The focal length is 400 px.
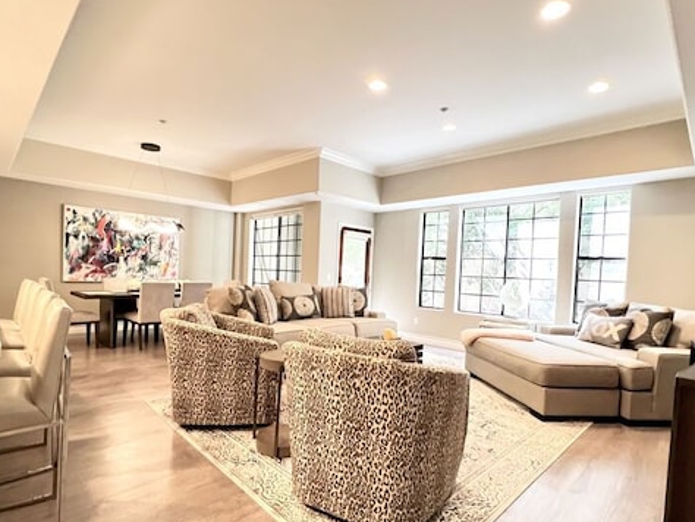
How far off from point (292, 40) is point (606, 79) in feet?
8.99

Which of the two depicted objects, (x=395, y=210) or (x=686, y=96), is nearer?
(x=686, y=96)

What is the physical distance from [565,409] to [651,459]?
0.69 m

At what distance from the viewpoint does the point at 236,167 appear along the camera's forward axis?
7316 millimetres

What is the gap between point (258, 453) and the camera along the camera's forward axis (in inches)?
98.0

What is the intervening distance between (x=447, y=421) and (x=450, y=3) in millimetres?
2563

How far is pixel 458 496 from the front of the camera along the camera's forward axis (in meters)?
2.13

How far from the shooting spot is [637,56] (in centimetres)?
328

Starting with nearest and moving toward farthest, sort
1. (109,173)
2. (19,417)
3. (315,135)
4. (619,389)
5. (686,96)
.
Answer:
(19,417) < (686,96) < (619,389) < (315,135) < (109,173)

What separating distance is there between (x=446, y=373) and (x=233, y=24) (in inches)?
112

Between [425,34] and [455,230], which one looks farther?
[455,230]

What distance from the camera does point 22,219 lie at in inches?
245

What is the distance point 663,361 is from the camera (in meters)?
3.33

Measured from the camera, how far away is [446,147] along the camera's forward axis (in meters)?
5.80

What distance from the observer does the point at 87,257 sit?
6704mm

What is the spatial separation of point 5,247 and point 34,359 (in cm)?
570

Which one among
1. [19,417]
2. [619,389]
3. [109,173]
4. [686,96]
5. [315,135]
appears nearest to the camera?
[19,417]

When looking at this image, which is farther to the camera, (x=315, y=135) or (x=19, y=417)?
(x=315, y=135)

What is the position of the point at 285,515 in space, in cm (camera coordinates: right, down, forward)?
(-30, 123, 188)

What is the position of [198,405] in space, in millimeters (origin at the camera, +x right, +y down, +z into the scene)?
(-1064, 1035, 2803)

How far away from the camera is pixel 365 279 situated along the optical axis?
305 inches

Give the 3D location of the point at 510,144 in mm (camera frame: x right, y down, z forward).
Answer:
(2140, -1515, 5446)

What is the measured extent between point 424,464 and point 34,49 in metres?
3.13
